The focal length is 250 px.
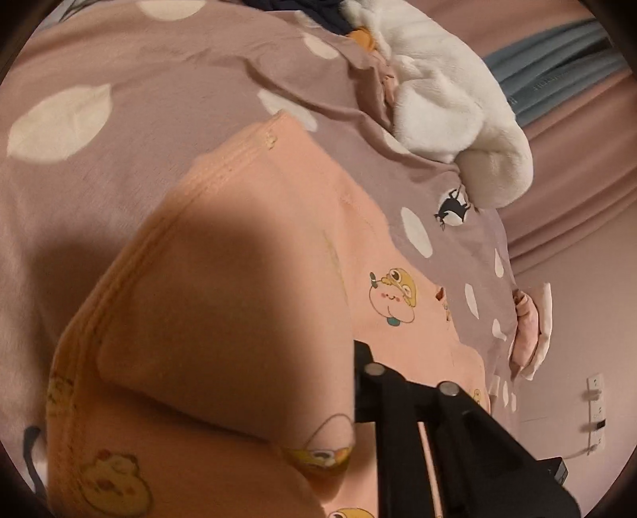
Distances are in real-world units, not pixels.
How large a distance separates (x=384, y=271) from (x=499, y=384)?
0.444 metres

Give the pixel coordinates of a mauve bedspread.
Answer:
[99, 159]

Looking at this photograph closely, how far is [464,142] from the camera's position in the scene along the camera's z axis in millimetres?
291

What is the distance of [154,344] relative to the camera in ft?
0.205

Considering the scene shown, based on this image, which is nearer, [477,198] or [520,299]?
[477,198]

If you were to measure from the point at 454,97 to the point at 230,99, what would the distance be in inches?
12.95

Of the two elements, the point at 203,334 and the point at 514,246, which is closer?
the point at 203,334

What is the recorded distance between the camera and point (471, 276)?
383 millimetres

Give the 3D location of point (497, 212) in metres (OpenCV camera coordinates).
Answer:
(0.961, -0.261, 1.043)

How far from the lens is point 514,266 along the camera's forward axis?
3.940ft

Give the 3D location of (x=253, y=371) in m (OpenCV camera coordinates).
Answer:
(-0.020, 0.033, 0.066)

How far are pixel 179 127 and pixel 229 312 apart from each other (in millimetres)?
102

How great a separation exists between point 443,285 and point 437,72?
319mm

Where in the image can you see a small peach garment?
(238, 287)

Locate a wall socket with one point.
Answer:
(595, 414)

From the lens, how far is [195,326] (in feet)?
0.222

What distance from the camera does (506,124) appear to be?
28.0 centimetres

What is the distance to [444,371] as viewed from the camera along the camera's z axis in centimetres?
16.2

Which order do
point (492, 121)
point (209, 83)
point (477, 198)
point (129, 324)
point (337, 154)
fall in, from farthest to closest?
point (477, 198) → point (492, 121) → point (337, 154) → point (209, 83) → point (129, 324)

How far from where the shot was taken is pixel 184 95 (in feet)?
0.354
